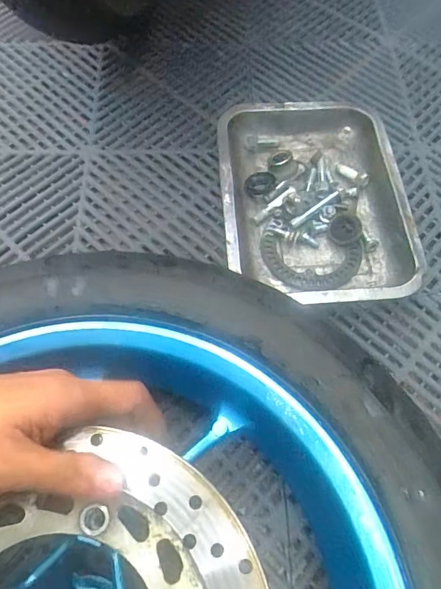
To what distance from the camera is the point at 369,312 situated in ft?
1.451

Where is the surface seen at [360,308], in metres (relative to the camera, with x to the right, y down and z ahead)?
(0.138, 0.014, 0.443)

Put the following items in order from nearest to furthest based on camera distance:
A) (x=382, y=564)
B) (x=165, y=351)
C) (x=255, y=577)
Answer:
(x=255, y=577), (x=382, y=564), (x=165, y=351)

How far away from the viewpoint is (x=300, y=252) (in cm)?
47.1

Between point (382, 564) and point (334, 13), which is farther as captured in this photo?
point (334, 13)

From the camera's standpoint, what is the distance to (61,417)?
9.48 inches

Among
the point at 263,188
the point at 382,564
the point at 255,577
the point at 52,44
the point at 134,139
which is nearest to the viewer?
the point at 255,577

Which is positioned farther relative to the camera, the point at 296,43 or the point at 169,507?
the point at 296,43

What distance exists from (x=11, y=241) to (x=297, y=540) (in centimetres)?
39.6

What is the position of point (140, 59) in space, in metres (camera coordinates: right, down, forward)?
(-0.106, -0.312, 0.598)

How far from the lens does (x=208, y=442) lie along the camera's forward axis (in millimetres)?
318

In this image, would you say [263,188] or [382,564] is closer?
[382,564]

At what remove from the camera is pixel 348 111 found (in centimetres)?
51.4

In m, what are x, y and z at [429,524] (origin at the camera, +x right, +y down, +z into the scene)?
(0.121, 0.133, 0.260)

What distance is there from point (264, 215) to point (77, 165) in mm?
228

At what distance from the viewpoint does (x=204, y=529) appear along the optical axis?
243mm

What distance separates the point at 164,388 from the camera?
0.335 metres

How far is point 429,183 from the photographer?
0.519m

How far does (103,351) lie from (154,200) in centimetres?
23.2

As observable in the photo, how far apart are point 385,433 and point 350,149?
0.366 m

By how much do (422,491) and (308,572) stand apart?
138mm

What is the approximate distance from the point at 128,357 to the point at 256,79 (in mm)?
434

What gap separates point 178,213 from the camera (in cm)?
49.8
